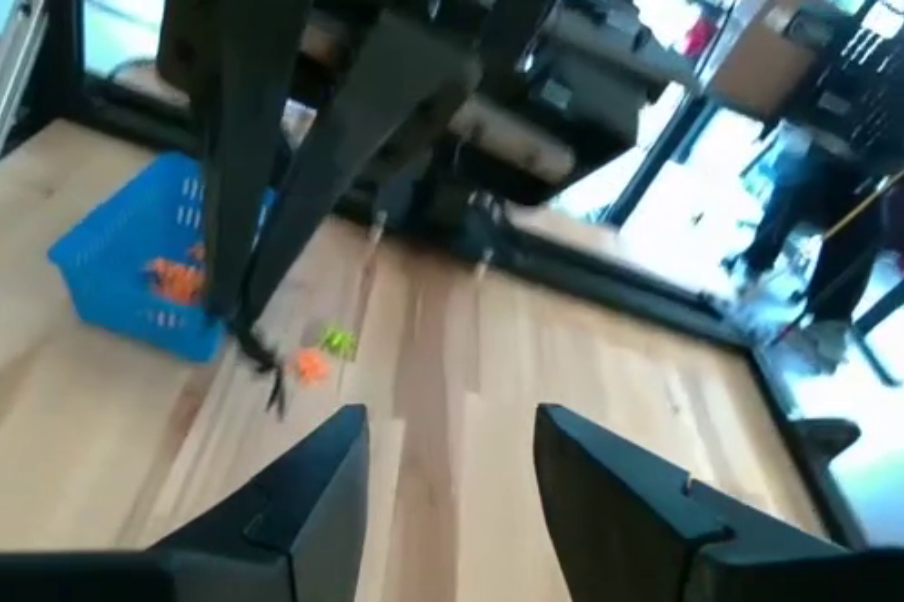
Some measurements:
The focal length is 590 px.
Looking at the image, is the blue basket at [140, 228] situated on the gripper's left or right? Answer: left
How far away along the pointing direction is the blue basket from the gripper fingertips? Answer: 33.9 centimeters
